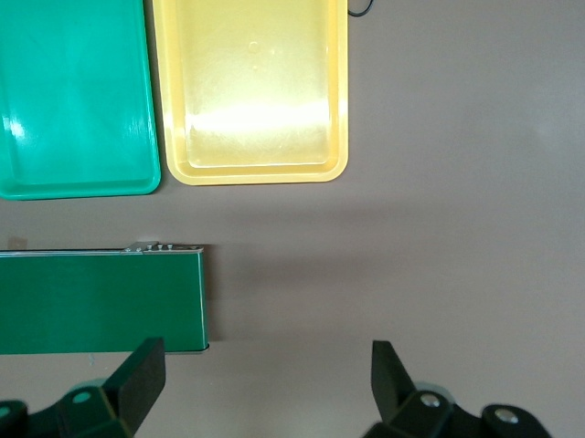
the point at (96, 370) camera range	59 cm.
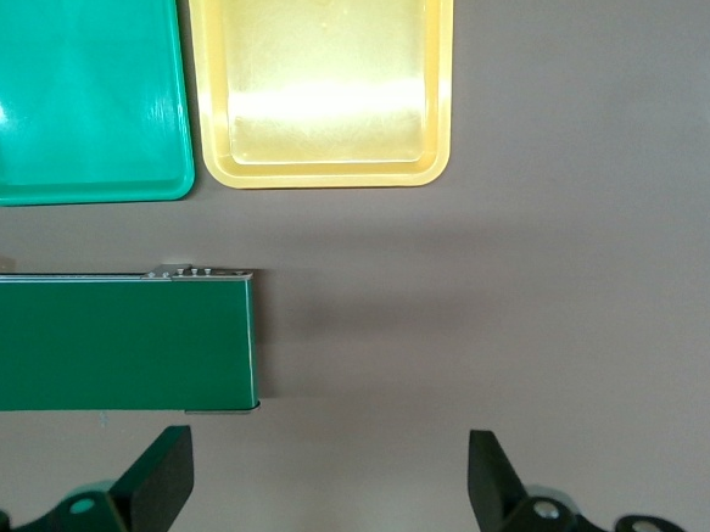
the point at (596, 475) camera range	61 cm.
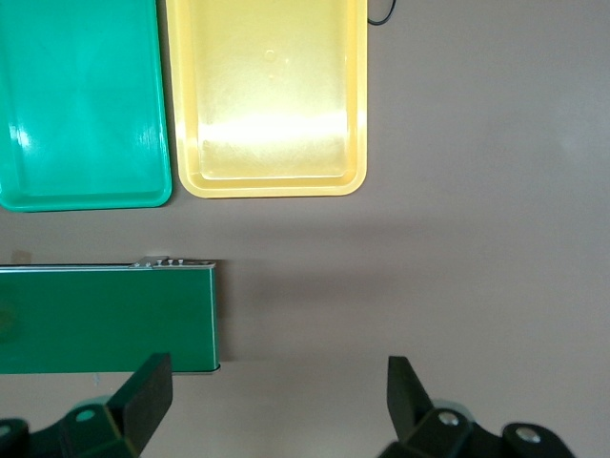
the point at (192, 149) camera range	53 cm.
